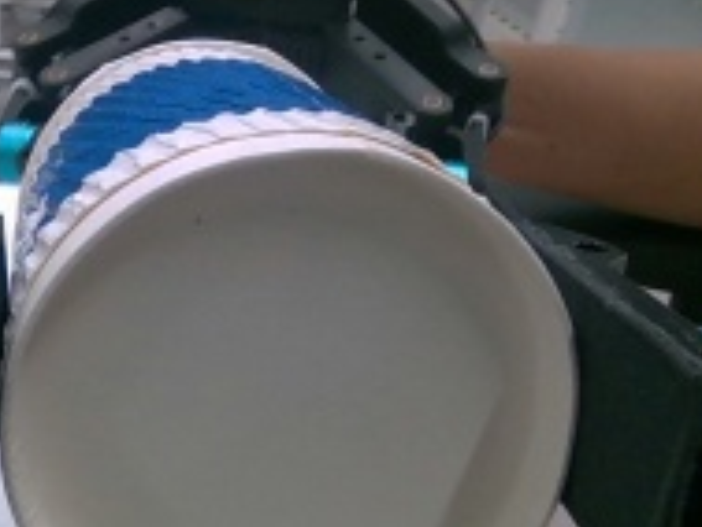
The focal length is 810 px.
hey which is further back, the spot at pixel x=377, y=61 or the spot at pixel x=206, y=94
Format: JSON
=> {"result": "spot at pixel x=377, y=61"}
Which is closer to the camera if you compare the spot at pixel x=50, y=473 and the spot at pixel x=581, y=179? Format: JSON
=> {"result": "spot at pixel x=50, y=473"}
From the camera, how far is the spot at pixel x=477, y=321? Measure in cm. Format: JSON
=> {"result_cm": 8.7}
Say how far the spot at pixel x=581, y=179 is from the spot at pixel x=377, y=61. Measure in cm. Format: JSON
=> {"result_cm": 17.7}
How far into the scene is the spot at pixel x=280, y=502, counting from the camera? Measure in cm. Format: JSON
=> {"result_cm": 8.7}
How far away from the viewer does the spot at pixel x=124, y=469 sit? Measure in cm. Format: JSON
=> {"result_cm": 8.1}
